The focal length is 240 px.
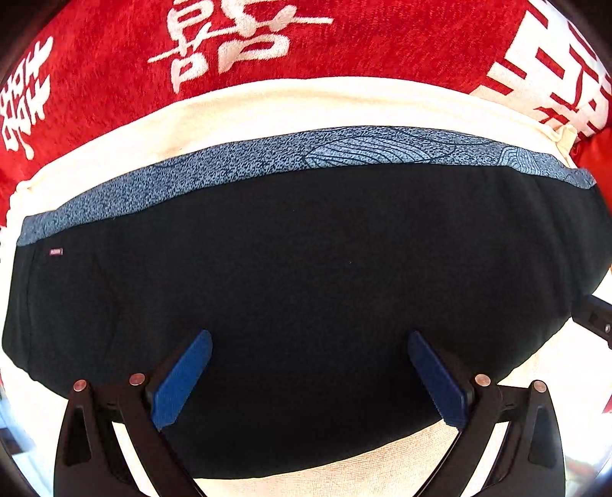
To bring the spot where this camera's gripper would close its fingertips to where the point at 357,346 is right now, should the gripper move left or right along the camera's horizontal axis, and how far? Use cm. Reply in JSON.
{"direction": "right", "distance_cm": 2.7}

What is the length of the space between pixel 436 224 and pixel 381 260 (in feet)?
0.172

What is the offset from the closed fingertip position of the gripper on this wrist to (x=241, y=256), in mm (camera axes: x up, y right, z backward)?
(37, -43, -16)

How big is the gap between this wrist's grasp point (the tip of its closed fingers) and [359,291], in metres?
0.034

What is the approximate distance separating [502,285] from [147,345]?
252 millimetres

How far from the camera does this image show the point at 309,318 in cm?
13.0

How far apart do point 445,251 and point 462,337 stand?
0.191ft

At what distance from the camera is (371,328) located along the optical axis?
126 millimetres

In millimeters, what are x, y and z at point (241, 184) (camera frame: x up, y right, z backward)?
(56, -50, -165)

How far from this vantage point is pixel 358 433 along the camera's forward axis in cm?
10.2

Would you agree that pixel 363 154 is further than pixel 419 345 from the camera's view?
Yes

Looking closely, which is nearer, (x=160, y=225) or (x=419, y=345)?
(x=419, y=345)

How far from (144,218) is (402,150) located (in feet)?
0.723

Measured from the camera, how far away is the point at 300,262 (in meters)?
0.143

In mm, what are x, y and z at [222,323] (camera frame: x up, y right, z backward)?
(-38, -52, -131)

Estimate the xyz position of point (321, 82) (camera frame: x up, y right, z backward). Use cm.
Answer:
(14.7, 1.0, -15.5)

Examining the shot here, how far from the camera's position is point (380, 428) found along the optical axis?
102 millimetres

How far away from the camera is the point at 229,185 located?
0.540 feet

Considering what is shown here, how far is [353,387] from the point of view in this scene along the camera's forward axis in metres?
0.114

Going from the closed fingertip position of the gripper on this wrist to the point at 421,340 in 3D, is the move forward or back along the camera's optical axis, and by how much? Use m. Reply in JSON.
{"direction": "back", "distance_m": 0.026}

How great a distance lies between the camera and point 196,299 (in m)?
0.137

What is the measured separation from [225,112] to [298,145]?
72 millimetres

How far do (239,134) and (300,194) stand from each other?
7.7 cm

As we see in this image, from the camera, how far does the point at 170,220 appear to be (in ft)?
0.520

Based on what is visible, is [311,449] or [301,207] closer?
[311,449]
